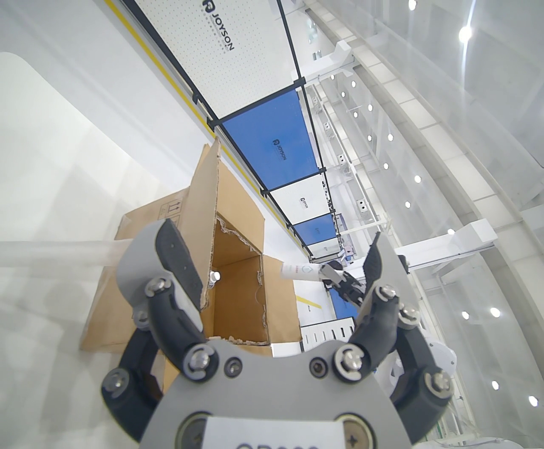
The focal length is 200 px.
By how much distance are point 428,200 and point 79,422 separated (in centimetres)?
719.9

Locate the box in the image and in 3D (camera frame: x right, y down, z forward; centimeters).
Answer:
(237,288), at (-10.8, 17.9, 56.4)

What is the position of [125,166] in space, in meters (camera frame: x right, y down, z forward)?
(-0.325, -0.125, 0.422)

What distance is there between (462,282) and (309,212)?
16.299 ft

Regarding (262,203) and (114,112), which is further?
(262,203)

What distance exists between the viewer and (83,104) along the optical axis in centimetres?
96.5

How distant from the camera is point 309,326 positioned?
305.5 centimetres

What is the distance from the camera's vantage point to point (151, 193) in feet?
1.553

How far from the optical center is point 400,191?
6509 millimetres

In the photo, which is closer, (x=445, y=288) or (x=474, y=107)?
(x=474, y=107)

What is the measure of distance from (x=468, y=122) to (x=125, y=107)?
6.277m

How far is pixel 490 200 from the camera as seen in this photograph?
14.416 feet

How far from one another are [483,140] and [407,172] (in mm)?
2089

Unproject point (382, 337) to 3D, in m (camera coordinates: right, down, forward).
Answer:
(0.036, 0.038, 0.067)

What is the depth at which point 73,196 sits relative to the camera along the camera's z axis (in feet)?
1.023

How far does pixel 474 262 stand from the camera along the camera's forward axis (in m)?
5.000

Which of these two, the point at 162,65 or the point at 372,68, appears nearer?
the point at 162,65

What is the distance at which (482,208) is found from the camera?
173.43 inches
